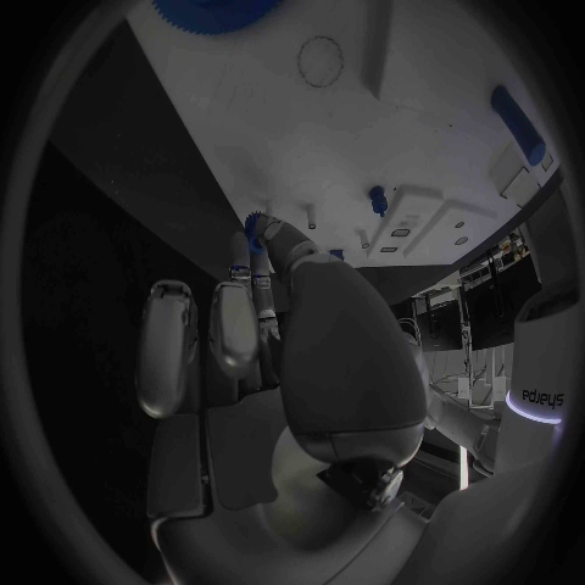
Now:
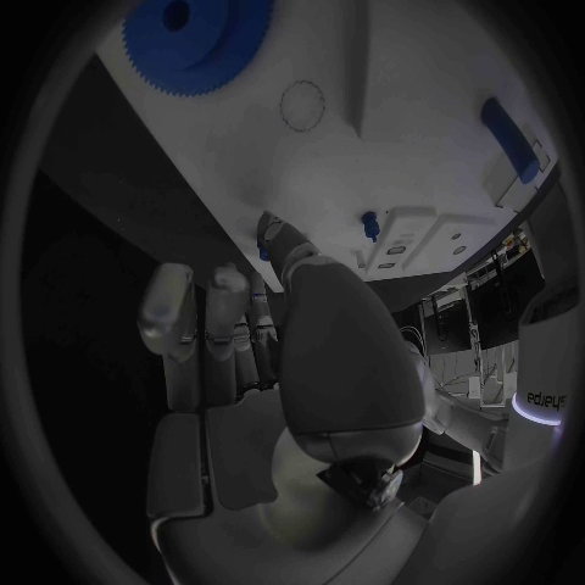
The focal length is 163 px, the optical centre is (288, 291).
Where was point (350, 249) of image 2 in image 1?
[354, 228]
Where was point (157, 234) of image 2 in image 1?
[152, 200]
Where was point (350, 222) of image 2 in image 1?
[357, 196]
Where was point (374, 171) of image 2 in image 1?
[387, 141]
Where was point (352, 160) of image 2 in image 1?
[366, 126]
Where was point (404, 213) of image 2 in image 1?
[412, 192]
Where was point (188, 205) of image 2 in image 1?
[188, 164]
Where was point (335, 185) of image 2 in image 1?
[346, 152]
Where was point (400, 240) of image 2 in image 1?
[405, 222]
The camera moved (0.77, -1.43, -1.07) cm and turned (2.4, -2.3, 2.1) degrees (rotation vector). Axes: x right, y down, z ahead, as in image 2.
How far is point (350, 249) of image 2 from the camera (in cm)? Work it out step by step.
Same point in image 1: (354, 228)
Lens distortion: too large to triangulate
Estimated depth ≈ 18.5 cm
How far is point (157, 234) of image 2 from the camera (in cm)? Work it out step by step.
Same point in image 1: (152, 200)
Lens distortion: too large to triangulate
Estimated depth ≈ 14.1 cm
